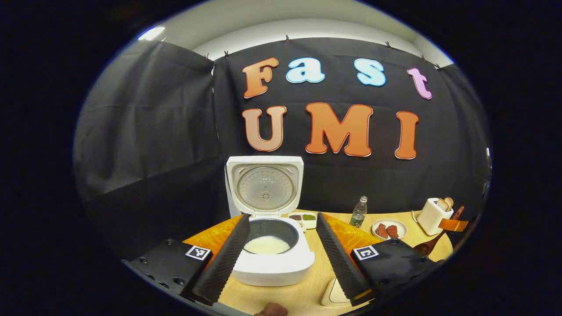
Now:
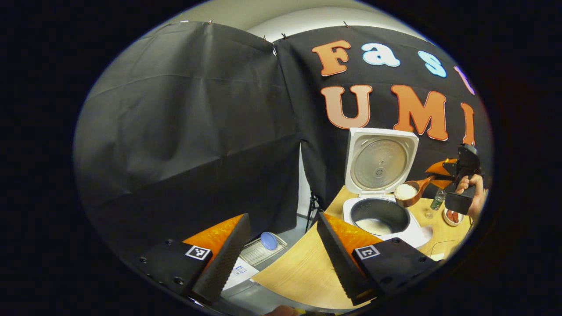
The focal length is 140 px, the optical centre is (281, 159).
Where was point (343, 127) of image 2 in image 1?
[259, 148]
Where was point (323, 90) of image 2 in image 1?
[244, 113]
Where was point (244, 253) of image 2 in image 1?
hidden
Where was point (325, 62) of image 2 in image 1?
[250, 84]
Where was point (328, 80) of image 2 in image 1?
[249, 102]
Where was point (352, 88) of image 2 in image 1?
[268, 110]
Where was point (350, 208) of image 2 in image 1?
hidden
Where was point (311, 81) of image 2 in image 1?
[237, 102]
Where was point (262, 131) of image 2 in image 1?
[180, 155]
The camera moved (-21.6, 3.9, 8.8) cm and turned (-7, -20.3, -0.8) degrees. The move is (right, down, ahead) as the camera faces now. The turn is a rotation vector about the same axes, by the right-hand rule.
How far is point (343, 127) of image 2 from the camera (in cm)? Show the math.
Same point in image 1: (259, 148)
Lens distortion: too large to triangulate
Depth ≈ 81.3 cm
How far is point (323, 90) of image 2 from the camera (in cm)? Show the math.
Same point in image 1: (244, 113)
Lens distortion: too large to triangulate
Depth ≈ 81.5 cm
